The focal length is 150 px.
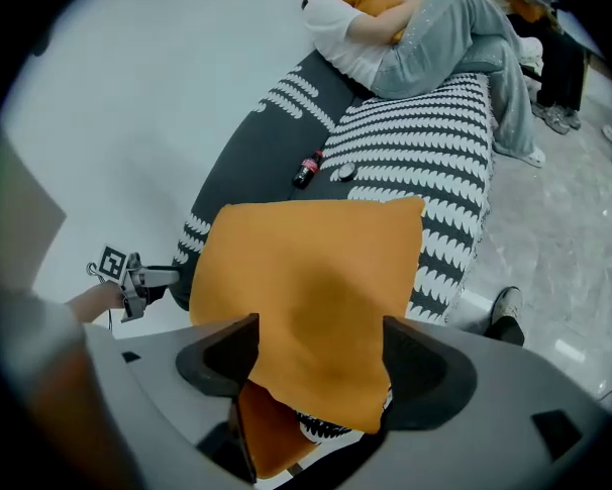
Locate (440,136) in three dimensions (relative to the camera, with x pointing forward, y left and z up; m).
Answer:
(0.240, -0.325, 0.263)

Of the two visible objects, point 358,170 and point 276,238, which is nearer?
point 276,238

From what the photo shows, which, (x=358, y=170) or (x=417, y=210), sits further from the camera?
(x=358, y=170)

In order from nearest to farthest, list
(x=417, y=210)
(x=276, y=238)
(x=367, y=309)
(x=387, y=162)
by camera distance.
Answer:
1. (x=367, y=309)
2. (x=417, y=210)
3. (x=276, y=238)
4. (x=387, y=162)

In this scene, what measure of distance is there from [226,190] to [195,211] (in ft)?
0.44

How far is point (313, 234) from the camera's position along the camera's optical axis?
0.24m

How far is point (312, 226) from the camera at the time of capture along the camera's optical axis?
0.817 ft

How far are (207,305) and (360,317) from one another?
344 millimetres

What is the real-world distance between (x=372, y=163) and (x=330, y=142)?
28.7 centimetres

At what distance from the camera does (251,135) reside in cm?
45.3

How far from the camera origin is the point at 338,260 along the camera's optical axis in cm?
21.0

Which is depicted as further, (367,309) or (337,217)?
(337,217)

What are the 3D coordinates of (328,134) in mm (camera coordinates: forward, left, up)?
(553, -92, 467)

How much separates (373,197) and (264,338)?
1.192 feet

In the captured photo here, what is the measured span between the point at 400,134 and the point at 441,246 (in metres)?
0.33

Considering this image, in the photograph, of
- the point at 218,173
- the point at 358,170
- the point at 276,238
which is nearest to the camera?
the point at 276,238

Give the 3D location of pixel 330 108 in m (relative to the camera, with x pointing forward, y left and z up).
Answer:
(0.510, -0.099, 0.583)

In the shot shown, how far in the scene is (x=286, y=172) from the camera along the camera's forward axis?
0.54m

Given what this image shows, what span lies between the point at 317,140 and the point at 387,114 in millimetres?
283

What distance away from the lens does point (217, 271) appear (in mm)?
338

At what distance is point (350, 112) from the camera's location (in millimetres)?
534

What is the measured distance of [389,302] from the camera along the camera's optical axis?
18.1cm

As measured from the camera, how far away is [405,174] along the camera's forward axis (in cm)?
28.5
